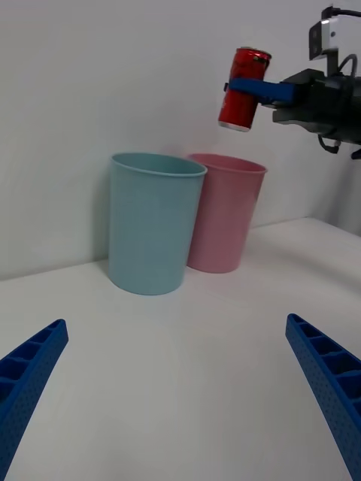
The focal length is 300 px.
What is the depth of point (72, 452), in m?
0.258
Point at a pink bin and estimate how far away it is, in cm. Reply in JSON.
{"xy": [229, 194], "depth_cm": 52.6}
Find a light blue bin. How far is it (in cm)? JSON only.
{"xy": [153, 211], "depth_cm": 43.9}
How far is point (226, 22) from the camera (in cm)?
57.4
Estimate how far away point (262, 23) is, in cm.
62.8
